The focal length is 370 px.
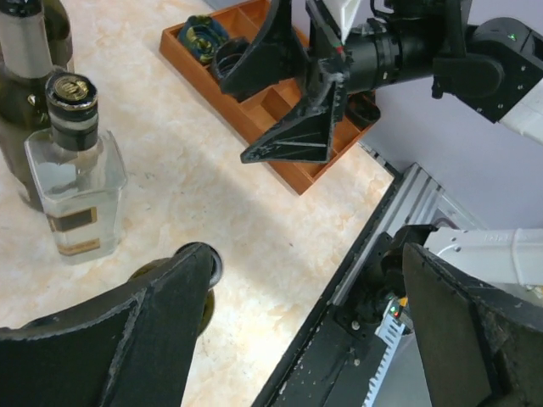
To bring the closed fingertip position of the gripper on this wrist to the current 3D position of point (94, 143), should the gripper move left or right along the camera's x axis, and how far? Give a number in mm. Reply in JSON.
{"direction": "left", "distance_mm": 146}

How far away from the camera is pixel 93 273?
46.4 centimetres

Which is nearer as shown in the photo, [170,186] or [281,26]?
[281,26]

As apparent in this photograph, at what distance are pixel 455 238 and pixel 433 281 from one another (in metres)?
0.40

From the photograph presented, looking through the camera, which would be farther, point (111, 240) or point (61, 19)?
point (111, 240)

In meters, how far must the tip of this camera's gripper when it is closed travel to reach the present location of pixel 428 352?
0.06

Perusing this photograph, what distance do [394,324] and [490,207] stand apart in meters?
0.35

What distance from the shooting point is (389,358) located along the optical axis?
554 millimetres

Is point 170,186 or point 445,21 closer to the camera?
point 445,21

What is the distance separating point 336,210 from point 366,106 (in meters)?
0.21

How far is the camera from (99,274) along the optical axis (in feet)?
1.52

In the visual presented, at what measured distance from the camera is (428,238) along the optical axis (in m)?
0.48

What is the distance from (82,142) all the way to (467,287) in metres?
0.27

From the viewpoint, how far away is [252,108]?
65.6 centimetres

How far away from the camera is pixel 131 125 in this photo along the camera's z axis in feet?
1.85

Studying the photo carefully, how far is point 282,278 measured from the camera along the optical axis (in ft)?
1.81

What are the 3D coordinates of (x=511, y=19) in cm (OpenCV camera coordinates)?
(20.8, -16.0, 29.7)

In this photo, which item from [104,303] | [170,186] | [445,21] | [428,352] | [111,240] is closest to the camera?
[104,303]

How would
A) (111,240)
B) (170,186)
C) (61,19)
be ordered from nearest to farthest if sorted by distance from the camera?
1. (61,19)
2. (111,240)
3. (170,186)

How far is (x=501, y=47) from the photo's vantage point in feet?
0.87

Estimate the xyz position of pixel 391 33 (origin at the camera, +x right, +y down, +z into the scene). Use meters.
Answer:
(0.106, -0.150, 0.312)

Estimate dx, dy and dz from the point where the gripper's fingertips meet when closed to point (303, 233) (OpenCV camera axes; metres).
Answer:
(0.039, 0.030, 0.452)

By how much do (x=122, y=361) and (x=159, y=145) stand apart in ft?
1.71

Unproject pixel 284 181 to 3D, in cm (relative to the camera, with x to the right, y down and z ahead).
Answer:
(2.4, -3.7, 62.9)

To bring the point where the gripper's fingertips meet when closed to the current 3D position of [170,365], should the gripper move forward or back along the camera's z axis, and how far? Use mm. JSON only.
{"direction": "back", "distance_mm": 40}

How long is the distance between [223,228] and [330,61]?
336 mm

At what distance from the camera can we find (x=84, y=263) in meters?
0.47
